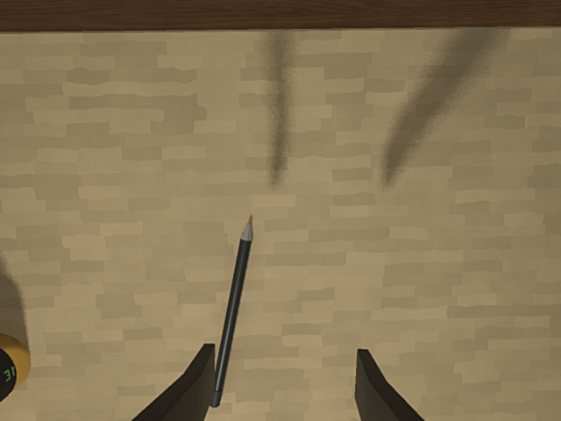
Input: which is nearer, the spot at pixel (58, 239) or the spot at pixel (334, 24)
A. the spot at pixel (334, 24) B. the spot at pixel (58, 239)
Output: B. the spot at pixel (58, 239)
Input: Give the depth of the pen seen at (231, 315) relative to the camera.
A. 0.40 m B. 0.27 m C. 0.92 m D. 0.61 m
Output: B. 0.27 m
Input: the depth at the spot at pixel (6, 204)?
A. 0.51 m B. 0.14 m C. 0.27 m
Output: C. 0.27 m
Input: What's the depth of the spot at pixel (187, 127) in this frame?
A. 0.15 m B. 0.26 m
Output: B. 0.26 m
Input: What's the spatial distance between the spot at pixel (6, 204) and the pen seen at (231, 315)?
A. 0.06 m B. 0.10 m C. 0.31 m D. 0.18 m
Output: D. 0.18 m
Input: What's the depth of the spot at pixel (115, 51) in this frame?
A. 0.25 m B. 0.13 m C. 0.97 m D. 0.50 m
Output: A. 0.25 m
Input: Give me the range from the camera to the spot at pixel (374, 228).
A. 0.85 m B. 0.39 m C. 0.27 m D. 0.58 m
Output: C. 0.27 m
